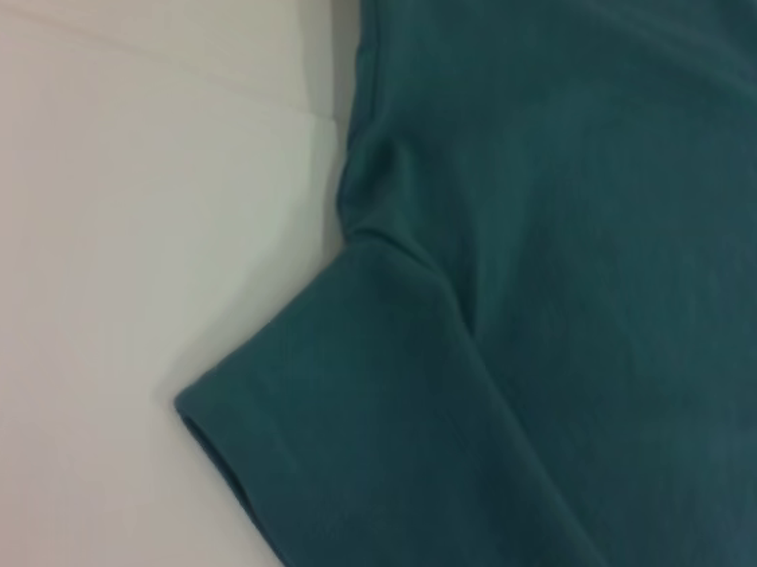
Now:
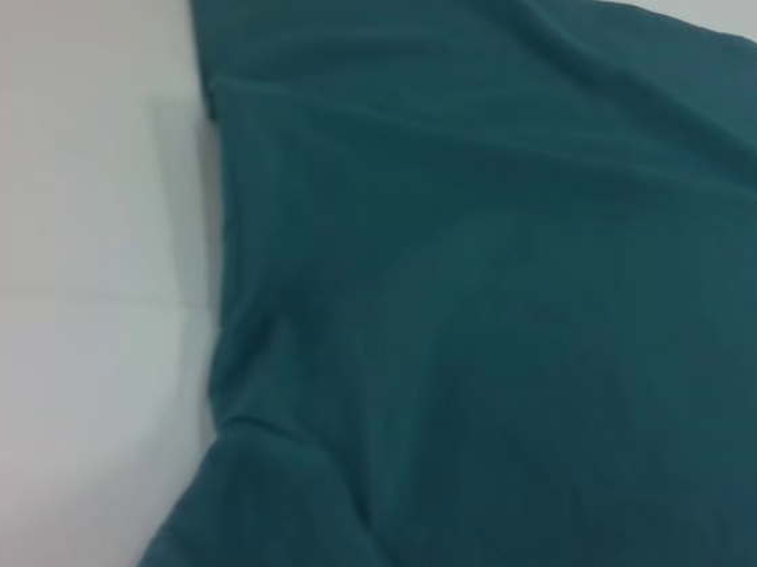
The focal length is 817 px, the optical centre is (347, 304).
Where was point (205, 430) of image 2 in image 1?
[331, 237]
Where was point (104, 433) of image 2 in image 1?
[245, 216]
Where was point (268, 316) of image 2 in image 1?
[394, 140]
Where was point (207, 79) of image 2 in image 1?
out of view
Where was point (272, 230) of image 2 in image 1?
[404, 56]
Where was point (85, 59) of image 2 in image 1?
out of view
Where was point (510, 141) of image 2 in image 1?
[619, 15]
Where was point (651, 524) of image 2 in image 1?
[688, 393]
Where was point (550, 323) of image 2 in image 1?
[631, 201]
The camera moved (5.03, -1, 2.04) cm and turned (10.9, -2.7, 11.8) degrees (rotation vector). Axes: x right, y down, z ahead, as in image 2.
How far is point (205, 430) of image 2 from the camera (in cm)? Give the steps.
Match in image 1: (331, 237)
Lens distortion: small
With the camera's turn undone = (331, 237) rotated by (-10.9, 2.7, -11.8) degrees = (372, 393)
Shift in x = 372 − 205 = 167 px
Pixels from centre = 372 − 347 = 25 px
Depth = (focal length × move right − pixels from centre × move ahead) ÷ shift = (817 × 5.03 − 25 × 2.04) ÷ 167 = (4109.51 − 51) ÷ 167 = 4058.51 ÷ 167 = 24.3 cm
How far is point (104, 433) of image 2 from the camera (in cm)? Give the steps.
Match in image 1: (245, 216)
Lens distortion: small
With the camera's turn undone = (245, 216) rotated by (-10.9, 2.7, -11.8) degrees = (284, 390)
Shift in x = 284 − 104 = 180 px
Pixels from centre = 284 − 347 = -63 px
Depth = (focal length × move right − pixels from centre × move ahead) ÷ shift = (817 × 5.03 − (-63) × 2.04) ÷ 180 = (4109.51 − (-128.52)) ÷ 180 = 4238.03 ÷ 180 = 23.5 cm
